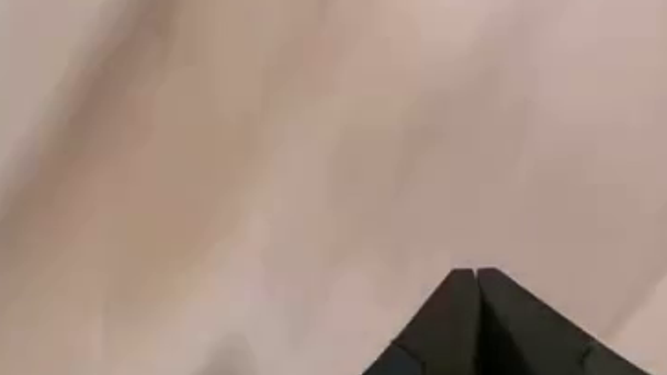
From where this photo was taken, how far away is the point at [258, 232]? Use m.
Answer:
0.141m.
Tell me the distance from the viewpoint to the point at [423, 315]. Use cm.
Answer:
8.3cm.
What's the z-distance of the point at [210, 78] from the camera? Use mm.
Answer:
133mm.
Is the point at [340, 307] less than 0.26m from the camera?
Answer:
Yes.
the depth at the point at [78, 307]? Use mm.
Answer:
147mm.
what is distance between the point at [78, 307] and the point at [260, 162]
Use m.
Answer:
0.055m.
